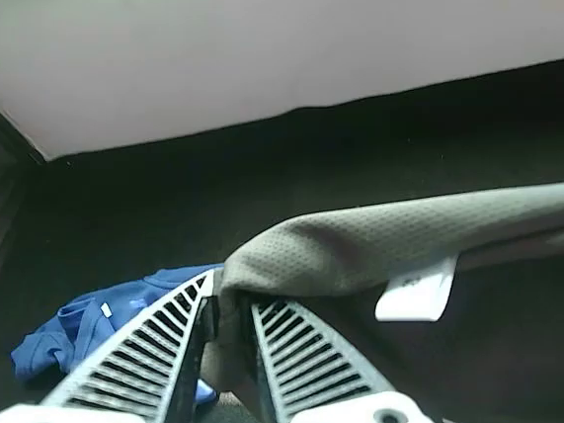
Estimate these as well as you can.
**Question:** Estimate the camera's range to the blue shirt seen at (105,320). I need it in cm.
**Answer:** 46.3 centimetres.

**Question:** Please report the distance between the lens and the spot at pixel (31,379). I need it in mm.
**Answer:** 461 millimetres.

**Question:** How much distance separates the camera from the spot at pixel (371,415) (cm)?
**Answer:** 7.6 centimetres.

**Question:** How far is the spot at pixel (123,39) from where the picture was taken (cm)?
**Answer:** 49.7 centimetres.

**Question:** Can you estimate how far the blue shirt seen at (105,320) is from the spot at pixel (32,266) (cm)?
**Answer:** 17.4 centimetres.

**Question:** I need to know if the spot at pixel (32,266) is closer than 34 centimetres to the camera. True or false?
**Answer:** False.

